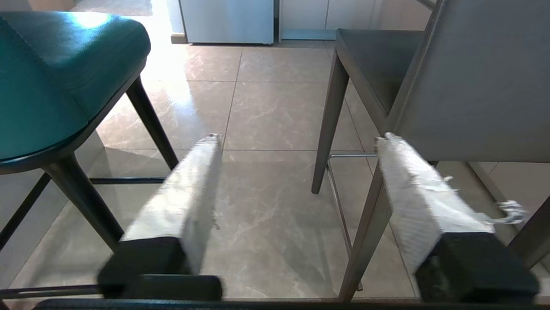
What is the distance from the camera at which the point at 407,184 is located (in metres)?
0.108

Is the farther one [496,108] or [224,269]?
[224,269]

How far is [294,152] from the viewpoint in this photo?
3.800 feet

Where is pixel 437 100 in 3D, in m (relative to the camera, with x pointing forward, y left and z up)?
(0.309, -0.181, 0.067)

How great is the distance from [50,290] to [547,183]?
4.140 ft

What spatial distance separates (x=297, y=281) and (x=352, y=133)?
0.727 metres

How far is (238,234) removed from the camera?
34.47 inches

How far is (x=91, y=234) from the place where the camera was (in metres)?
0.861

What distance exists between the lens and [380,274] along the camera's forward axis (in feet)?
2.590

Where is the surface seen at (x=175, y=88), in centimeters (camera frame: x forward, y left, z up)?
(151.6, 54.9, 38.9)

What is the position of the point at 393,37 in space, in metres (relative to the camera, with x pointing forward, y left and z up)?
(0.596, -0.254, 0.264)

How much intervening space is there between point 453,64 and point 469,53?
0.051ft

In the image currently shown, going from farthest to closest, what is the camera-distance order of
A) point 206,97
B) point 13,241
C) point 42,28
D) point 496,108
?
point 206,97, point 13,241, point 42,28, point 496,108

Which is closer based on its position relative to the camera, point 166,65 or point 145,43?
point 145,43

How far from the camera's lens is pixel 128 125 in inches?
49.54

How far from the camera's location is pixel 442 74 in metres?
0.287

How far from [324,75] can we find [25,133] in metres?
1.525

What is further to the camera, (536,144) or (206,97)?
(206,97)

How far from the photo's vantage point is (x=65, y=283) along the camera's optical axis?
0.755m

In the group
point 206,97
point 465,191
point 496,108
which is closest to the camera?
point 496,108

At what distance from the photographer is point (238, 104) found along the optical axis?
1410 mm

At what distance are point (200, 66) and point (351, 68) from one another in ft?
4.498

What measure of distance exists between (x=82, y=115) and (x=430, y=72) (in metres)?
0.439
